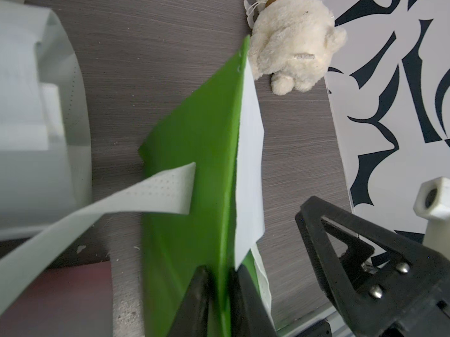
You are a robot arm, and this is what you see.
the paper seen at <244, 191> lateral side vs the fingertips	right
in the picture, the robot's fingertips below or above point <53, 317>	above
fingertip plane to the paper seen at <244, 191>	0.021 meters
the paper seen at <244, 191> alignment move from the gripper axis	0.013 meters right / 0.029 meters up
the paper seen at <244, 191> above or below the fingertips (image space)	above
